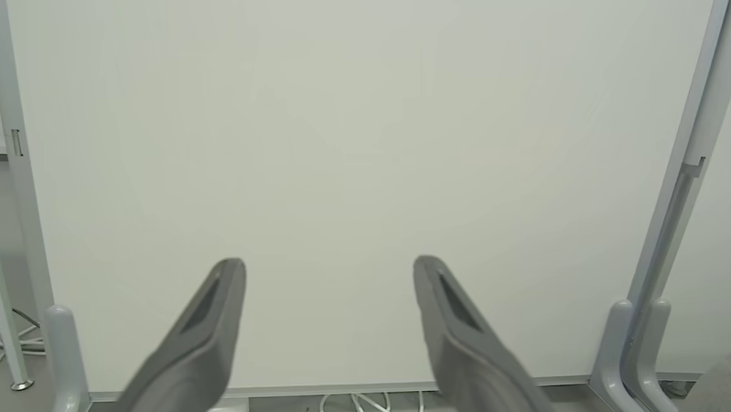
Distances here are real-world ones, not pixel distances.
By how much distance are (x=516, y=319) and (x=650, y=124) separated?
1.240 feet

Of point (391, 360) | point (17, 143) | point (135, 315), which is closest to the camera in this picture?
point (17, 143)

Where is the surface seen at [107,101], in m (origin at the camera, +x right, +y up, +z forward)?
(-0.344, 0.140, 0.584)

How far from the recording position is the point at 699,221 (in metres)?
0.781

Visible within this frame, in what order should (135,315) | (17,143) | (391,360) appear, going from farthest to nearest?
1. (391,360)
2. (135,315)
3. (17,143)

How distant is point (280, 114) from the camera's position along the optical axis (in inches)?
24.61

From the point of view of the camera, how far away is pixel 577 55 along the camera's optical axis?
66.6 centimetres

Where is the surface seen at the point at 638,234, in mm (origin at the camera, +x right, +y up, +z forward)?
(464, -50, 772)

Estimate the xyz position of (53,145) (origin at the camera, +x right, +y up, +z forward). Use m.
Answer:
(-0.426, 0.084, 0.588)

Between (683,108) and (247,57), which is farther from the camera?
(683,108)

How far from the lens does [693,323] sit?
851 mm

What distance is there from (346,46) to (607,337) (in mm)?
693

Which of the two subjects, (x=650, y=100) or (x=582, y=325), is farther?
(x=582, y=325)

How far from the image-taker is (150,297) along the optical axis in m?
0.671

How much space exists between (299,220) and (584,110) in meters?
0.458

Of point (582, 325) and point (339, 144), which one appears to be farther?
point (582, 325)

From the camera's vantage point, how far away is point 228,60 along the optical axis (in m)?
0.596

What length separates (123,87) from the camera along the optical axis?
584 millimetres

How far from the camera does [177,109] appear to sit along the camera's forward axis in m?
0.602

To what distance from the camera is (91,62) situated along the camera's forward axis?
569 mm

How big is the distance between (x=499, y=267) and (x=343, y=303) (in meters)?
0.267

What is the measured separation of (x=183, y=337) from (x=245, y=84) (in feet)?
1.885

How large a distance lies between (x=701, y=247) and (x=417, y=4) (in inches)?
25.71
